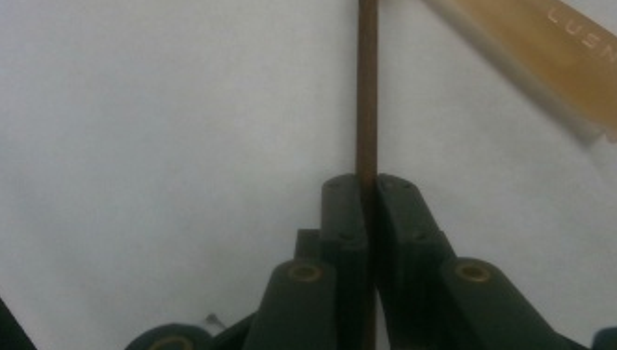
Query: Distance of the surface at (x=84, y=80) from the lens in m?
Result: Estimated at 0.120 m.
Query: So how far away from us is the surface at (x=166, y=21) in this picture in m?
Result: About 0.119 m from the camera.
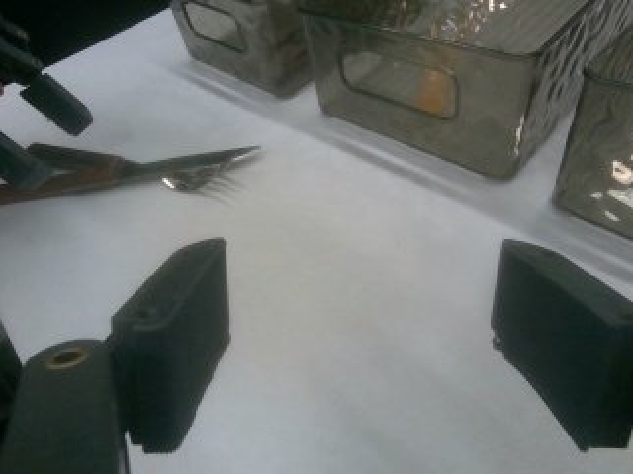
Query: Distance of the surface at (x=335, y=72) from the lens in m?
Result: Estimated at 0.280 m.
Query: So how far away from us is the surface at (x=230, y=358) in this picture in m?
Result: About 0.204 m from the camera.
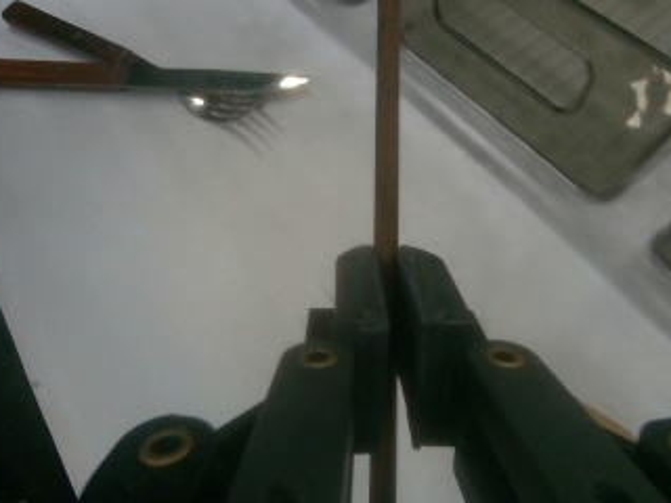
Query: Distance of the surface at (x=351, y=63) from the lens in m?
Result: Estimated at 0.257 m.
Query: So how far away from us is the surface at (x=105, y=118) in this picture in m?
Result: About 0.254 m from the camera.
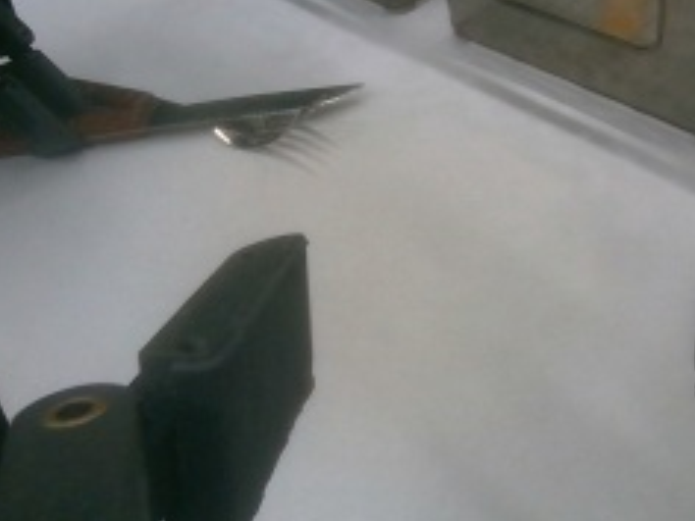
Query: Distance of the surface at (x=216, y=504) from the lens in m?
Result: Estimated at 0.073 m.
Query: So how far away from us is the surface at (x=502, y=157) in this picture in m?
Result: About 0.252 m from the camera.
